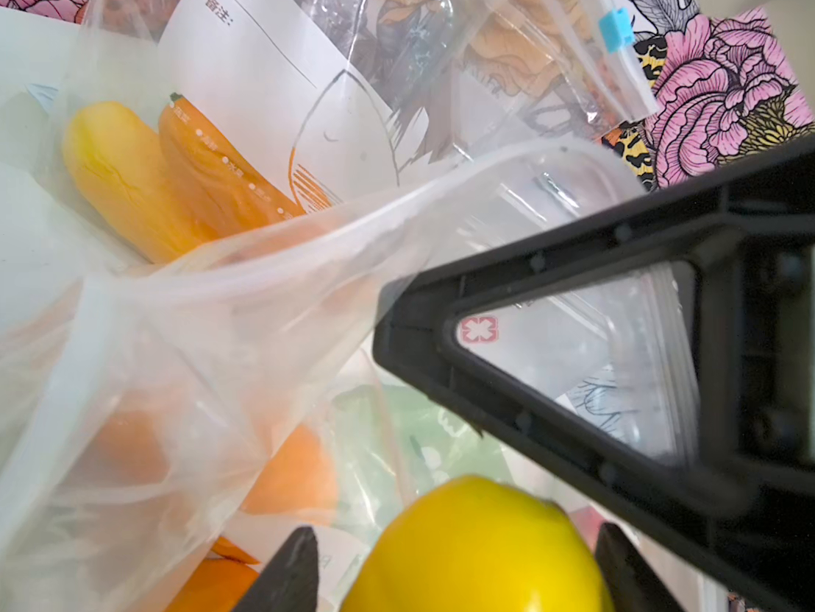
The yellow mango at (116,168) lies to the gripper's left.
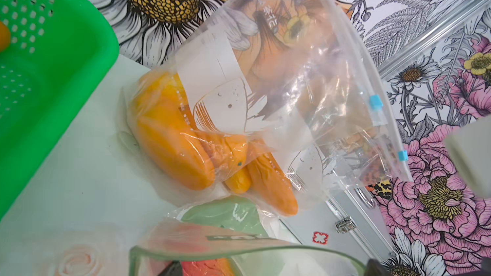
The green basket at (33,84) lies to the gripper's left.
